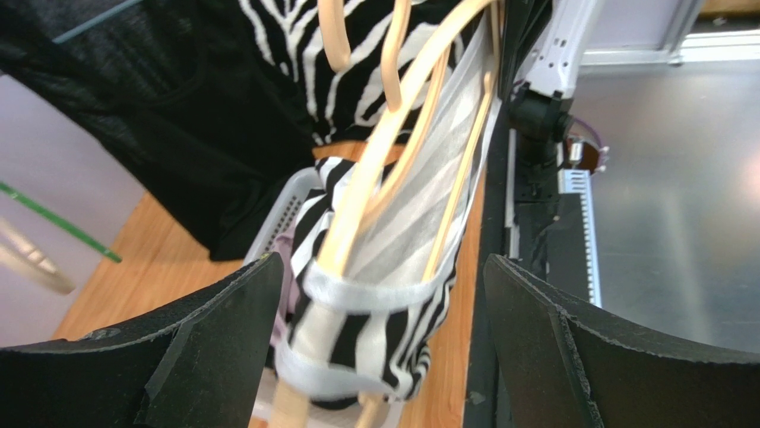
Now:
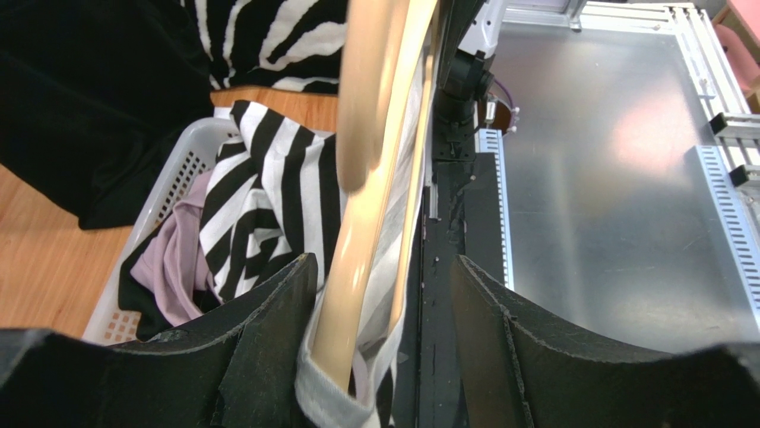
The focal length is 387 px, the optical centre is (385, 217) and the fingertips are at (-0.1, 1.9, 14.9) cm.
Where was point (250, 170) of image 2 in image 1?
[326, 204]
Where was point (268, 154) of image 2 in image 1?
[336, 185]
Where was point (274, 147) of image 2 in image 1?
[341, 180]
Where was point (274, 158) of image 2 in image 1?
[341, 186]
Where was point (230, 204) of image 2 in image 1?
[312, 234]
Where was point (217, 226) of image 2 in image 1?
[303, 253]
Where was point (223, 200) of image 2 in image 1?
[307, 231]
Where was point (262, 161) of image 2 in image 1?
[332, 192]
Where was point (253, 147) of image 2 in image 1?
[327, 186]
